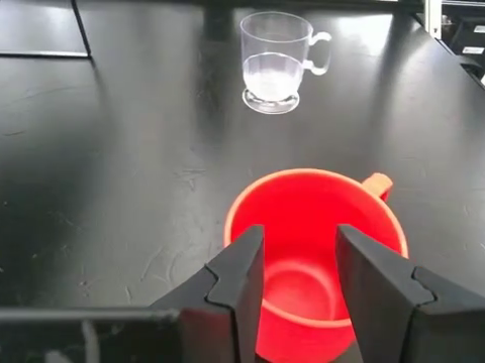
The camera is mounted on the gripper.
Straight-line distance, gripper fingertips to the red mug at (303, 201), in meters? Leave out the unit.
0.077

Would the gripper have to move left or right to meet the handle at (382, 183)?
right

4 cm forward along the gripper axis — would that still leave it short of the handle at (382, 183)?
Yes

